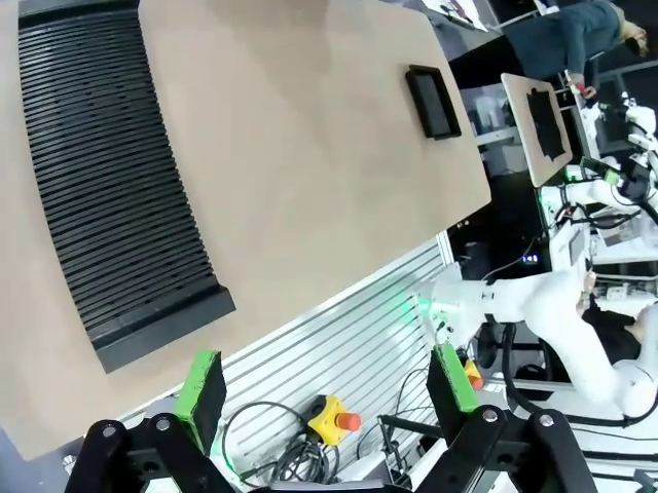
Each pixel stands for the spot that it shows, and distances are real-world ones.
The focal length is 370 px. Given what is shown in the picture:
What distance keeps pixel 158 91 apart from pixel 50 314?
12.69 inches

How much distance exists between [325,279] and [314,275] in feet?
0.081

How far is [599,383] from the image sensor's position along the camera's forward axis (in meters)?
0.697

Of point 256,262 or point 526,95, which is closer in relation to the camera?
point 256,262

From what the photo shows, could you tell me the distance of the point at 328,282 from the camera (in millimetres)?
607

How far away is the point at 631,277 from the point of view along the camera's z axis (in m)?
3.984

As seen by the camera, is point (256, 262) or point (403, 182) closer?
point (256, 262)

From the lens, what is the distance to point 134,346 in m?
0.365

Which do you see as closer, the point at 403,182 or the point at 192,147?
the point at 192,147

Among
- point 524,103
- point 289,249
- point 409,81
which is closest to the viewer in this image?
point 289,249

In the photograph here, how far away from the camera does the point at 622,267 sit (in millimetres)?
4077

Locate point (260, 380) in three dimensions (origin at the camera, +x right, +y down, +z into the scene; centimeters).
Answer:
(-12.9, 24.5, 67.5)

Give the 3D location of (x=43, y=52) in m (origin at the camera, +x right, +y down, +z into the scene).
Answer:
(-0.360, -0.252, 0.321)

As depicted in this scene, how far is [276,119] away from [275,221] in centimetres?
16.7

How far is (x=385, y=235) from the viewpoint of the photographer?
703 mm

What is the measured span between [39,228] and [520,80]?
2207 millimetres

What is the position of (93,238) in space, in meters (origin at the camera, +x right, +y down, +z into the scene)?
(-0.269, -0.015, 0.368)

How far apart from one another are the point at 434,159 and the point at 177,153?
1.955 feet

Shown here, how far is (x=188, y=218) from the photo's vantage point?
44.6 centimetres

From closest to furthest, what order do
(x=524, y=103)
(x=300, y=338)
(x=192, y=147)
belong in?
(x=192, y=147) < (x=300, y=338) < (x=524, y=103)

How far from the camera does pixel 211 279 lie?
455 mm

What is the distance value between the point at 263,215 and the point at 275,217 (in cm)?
1.9

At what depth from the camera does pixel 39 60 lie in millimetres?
318
